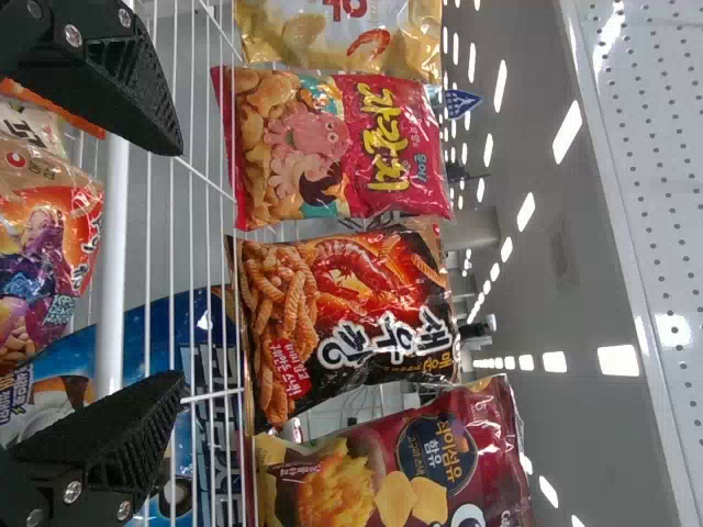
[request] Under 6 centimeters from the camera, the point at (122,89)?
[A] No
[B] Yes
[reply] [A] No
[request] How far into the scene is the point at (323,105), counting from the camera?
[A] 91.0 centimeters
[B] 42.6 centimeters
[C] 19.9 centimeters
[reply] [B] 42.6 centimeters
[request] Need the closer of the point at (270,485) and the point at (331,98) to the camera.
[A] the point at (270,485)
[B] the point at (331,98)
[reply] [A] the point at (270,485)
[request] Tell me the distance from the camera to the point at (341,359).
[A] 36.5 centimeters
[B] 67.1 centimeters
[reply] [A] 36.5 centimeters
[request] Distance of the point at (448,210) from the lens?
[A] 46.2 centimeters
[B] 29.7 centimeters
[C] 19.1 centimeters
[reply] [A] 46.2 centimeters
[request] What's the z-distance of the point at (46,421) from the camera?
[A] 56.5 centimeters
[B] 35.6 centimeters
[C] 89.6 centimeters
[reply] [B] 35.6 centimeters
